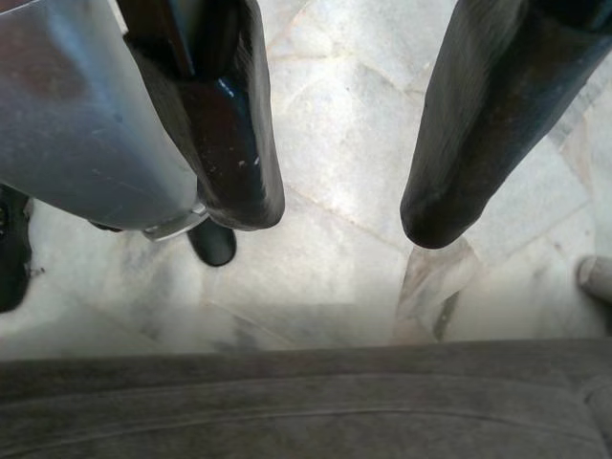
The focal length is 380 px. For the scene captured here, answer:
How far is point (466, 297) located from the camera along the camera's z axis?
700 millimetres

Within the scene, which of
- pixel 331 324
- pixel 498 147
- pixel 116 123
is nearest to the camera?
pixel 498 147

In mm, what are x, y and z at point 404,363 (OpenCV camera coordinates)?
(79, 108, 311)

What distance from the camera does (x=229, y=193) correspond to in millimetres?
73

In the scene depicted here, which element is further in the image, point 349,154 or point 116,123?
point 349,154

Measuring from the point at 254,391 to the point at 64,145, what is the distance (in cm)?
19.7

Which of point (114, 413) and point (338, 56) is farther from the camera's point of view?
point (338, 56)

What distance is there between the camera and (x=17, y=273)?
54.1 centimetres

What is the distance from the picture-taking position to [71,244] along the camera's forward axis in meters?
0.577

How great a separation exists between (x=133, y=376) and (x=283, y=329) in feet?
1.249

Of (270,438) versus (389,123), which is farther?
(389,123)

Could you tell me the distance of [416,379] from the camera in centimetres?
29.2

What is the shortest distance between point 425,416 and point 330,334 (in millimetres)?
389

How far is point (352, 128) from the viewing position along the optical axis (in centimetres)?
67.2

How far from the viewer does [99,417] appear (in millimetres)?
229

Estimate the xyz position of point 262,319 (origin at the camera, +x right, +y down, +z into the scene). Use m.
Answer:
(-0.076, 0.143, 0.626)

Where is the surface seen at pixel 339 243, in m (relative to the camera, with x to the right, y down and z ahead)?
(0.054, 0.017, 0.658)

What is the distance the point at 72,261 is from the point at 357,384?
50.0 centimetres

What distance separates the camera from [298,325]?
63.7cm

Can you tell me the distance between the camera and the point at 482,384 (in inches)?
11.60

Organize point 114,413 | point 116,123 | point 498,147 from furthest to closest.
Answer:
point 114,413, point 116,123, point 498,147

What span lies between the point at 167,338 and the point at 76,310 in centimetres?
14.3

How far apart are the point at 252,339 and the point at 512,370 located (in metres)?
0.407
